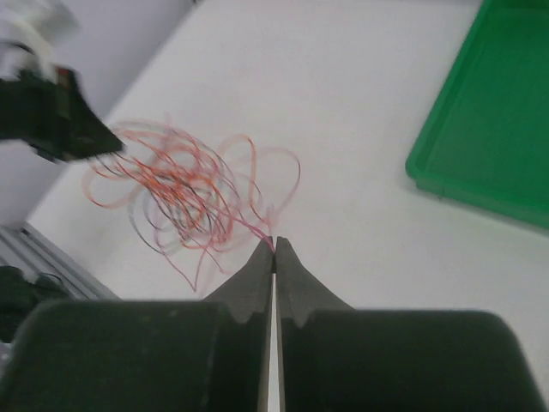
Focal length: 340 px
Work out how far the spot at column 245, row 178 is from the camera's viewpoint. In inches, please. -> 21.6 inches
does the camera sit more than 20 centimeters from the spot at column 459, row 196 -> yes
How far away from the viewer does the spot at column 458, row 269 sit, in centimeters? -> 39.4 centimeters
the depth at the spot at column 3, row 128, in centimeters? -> 31.2 centimeters
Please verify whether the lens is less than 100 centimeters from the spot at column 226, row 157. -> yes
